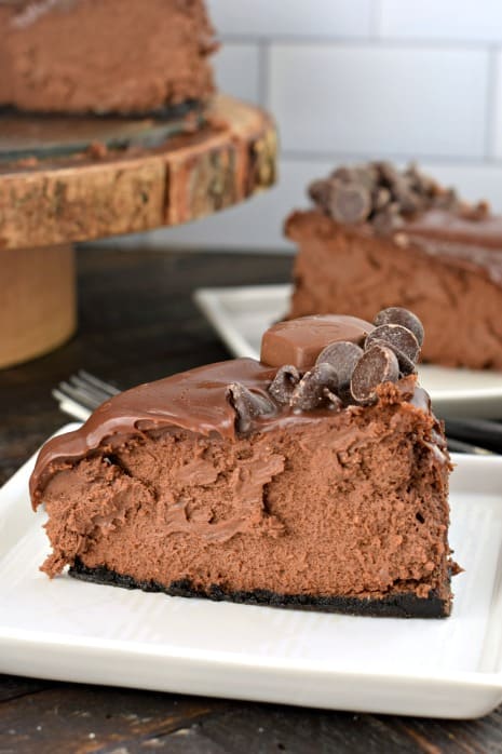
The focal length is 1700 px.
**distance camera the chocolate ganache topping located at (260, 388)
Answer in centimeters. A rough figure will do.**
Roughly 43 cm.

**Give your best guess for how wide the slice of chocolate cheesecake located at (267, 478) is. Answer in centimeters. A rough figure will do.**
Roughly 7 cm.

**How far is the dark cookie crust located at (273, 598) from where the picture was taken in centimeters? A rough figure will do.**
Roughly 43 cm.

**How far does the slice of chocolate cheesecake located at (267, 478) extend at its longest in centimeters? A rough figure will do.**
Roughly 11 cm.

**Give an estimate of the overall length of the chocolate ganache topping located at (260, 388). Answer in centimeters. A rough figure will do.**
Roughly 10 cm.

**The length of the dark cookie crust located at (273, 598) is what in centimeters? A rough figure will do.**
Roughly 10 cm.

